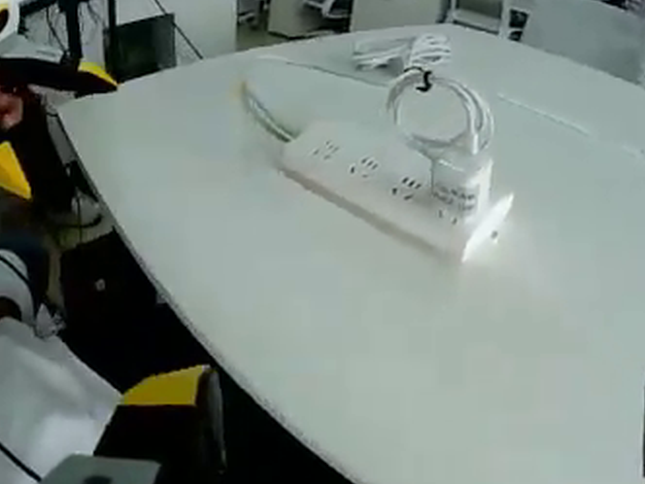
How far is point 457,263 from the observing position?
0.296 meters

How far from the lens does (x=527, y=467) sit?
17.2 cm

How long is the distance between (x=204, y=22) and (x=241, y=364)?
2213 mm

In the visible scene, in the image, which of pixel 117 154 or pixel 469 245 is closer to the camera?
pixel 469 245

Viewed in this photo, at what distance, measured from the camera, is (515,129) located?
0.497 meters

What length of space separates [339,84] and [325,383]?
1.621 feet

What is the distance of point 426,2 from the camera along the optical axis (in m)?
2.543

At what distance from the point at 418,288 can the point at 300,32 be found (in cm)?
390.7

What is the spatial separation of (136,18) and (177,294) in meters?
2.007

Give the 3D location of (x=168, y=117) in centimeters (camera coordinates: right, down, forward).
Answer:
(-21.0, -15.2, 49.5)

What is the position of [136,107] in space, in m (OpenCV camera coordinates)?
(-0.275, -0.176, 0.523)

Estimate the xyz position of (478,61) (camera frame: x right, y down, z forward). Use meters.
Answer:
(0.327, -0.396, 0.783)

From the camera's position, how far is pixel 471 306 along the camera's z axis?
0.264m

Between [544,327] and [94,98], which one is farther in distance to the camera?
[94,98]

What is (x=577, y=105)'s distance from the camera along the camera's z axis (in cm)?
60.5

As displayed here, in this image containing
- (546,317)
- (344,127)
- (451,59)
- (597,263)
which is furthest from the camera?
(451,59)

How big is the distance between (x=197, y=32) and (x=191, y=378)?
228.7 centimetres

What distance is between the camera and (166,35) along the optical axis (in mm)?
1944

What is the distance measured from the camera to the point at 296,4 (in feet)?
11.403

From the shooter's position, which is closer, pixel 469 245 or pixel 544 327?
pixel 544 327

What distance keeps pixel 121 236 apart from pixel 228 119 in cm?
22.5

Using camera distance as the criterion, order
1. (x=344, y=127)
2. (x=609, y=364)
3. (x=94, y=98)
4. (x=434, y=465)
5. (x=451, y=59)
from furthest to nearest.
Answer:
1. (x=451, y=59)
2. (x=94, y=98)
3. (x=344, y=127)
4. (x=609, y=364)
5. (x=434, y=465)

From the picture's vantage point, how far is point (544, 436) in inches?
7.22
